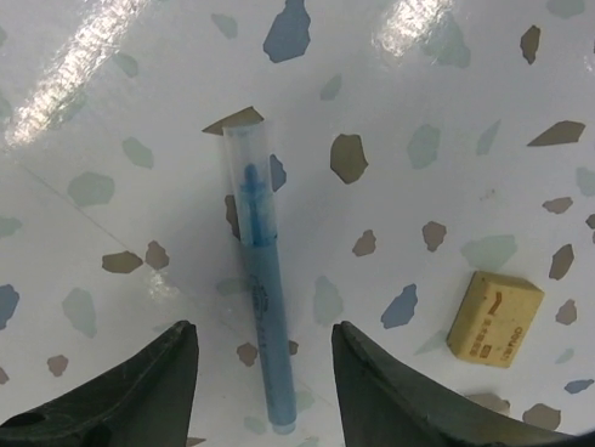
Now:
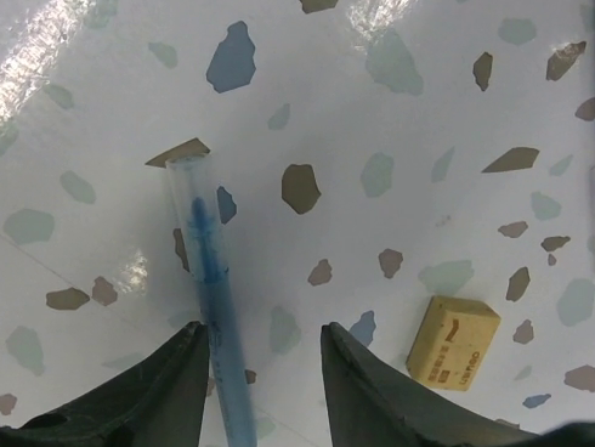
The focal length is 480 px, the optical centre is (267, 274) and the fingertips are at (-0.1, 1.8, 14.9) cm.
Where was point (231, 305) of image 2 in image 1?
[277, 271]
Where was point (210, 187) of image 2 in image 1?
[263, 154]
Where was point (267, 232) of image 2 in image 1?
[315, 201]
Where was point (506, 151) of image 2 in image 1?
[552, 124]
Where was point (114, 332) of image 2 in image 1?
[164, 296]
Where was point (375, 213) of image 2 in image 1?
[420, 184]
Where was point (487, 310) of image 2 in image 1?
[530, 286]
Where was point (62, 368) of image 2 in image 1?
[112, 331]
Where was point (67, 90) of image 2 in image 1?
[133, 59]
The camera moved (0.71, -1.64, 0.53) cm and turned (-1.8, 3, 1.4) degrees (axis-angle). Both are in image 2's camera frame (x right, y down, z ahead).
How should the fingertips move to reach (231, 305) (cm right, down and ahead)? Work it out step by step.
In image 1: (277, 271)
Lens distortion: small
With the camera's turn undone = (277, 271) rotated by (1.8, -3, -1.4) degrees = (252, 256)
Parallax in y = 256 - 305 = -49 px
Pixels from centre = 256 - 274 = -18 px
Depth = (focal length × move down - pixels from centre × move ahead) / parallax = (480 × (-1.64) - (-18) × 0.53) / (-49) = (-787.2 - (-9.54)) / (-49) = -777.66 / (-49) = 15.9 cm
Right of the camera = (x - centre x) × depth / focal length = (231 - 267) × 15.9 / 480 = -1.2 cm
Down from the camera = (y - centre y) × depth / focal length = (305 - 274) × 15.9 / 480 = 1.0 cm
Offset = (right, down, depth) - fingertips = (-1.2, 1.0, 15.9) - (-0.1, 1.8, 14.9) = (-1.1, -0.8, 1.0) cm
Between the fingers? maybe
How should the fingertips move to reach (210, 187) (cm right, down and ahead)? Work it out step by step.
In image 1: (263, 154)
Lens distortion: small
With the camera's turn undone = (263, 154) rotated by (1.8, -3, -1.4) degrees = (235, 138)
Parallax in y = 138 - 187 = -49 px
Pixels from centre = 138 - 274 = -136 px
Depth = (focal length × move down - pixels from centre × move ahead) / parallax = (480 × (-1.64) - (-136) × 0.53) / (-49) = (-787.2 - (-72.08)) / (-49) = -715.12 / (-49) = 14.6 cm
Right of the camera = (x - centre x) × depth / focal length = (210 - 267) × 14.6 / 480 = -1.7 cm
Down from the camera = (y - centre y) × depth / focal length = (187 - 274) × 14.6 / 480 = -2.6 cm
Offset = (right, down, depth) - fingertips = (-1.7, -2.6, 14.6) - (-0.1, 1.8, 14.9) = (-1.6, -4.4, -0.3) cm
Between the fingers? no
